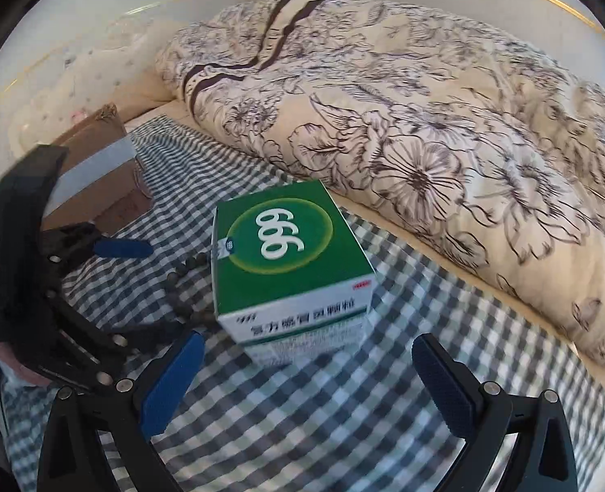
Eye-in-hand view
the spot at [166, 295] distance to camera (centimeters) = 20.2
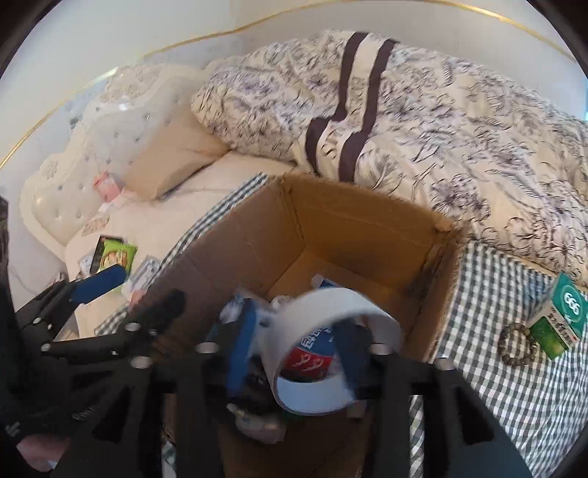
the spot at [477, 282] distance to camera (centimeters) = 25.9
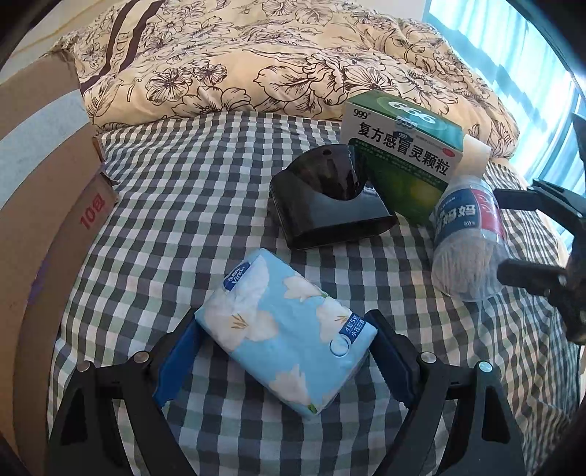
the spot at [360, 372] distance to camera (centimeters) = 10.0
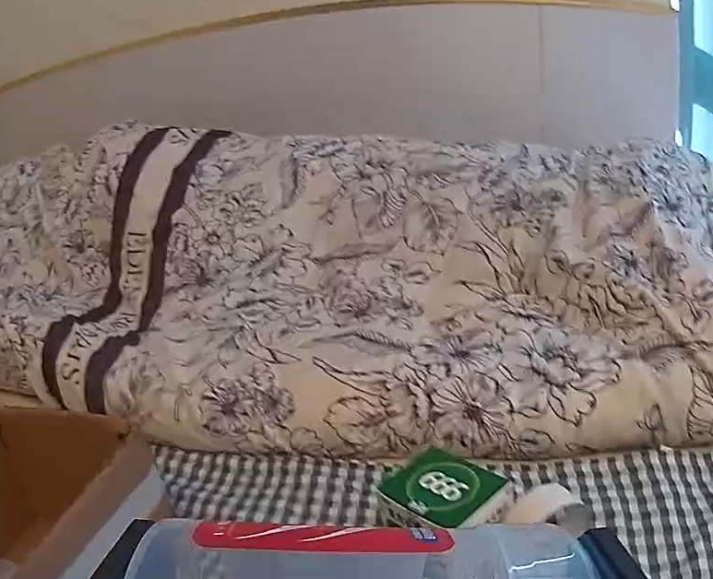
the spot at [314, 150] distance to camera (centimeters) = 96.9
